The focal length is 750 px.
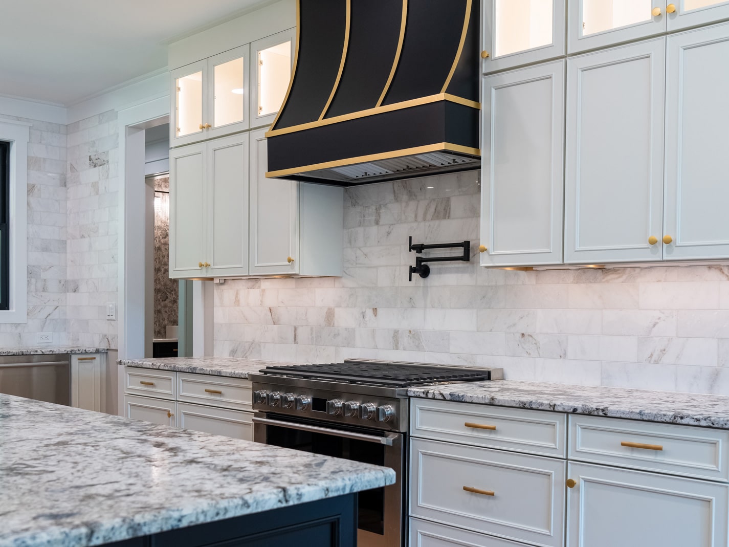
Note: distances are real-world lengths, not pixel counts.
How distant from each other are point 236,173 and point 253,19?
879 mm

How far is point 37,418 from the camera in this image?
2121 mm

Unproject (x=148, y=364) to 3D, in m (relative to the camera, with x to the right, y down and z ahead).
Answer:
(-1.29, 0.54, 4.46)

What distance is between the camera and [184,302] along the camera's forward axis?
6815 mm

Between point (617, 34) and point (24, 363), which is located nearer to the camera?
point (617, 34)

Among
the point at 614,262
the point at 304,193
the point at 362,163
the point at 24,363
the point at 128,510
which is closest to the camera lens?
the point at 128,510

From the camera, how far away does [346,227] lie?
419 cm

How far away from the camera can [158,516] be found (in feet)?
3.70

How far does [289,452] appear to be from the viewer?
1604 mm

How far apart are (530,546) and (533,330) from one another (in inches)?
39.3

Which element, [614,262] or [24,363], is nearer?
[614,262]

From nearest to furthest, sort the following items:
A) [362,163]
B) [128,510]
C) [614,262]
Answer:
[128,510] → [614,262] → [362,163]

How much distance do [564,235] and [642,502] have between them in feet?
3.37

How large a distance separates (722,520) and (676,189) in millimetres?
1107

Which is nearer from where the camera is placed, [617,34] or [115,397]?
[617,34]

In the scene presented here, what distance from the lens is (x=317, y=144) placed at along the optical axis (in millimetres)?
3530

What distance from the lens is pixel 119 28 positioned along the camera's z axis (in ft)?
14.9

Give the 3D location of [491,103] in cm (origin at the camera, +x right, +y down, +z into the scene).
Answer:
(53, -72, 314)

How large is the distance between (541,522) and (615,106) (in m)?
1.54

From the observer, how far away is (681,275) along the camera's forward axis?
2902 millimetres

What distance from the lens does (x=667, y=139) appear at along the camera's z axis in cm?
264

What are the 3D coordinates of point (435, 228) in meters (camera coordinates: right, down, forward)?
(0.35, -0.22, 3.73)

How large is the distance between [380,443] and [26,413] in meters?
1.37
